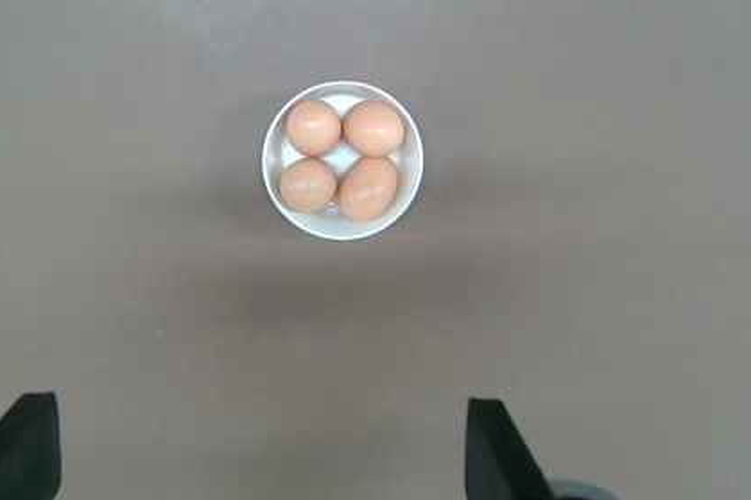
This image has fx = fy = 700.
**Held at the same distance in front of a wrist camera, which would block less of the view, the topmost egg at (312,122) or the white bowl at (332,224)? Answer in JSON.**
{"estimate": "the topmost egg"}

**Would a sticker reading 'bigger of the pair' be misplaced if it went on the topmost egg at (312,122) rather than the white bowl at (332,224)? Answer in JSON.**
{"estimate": "yes"}

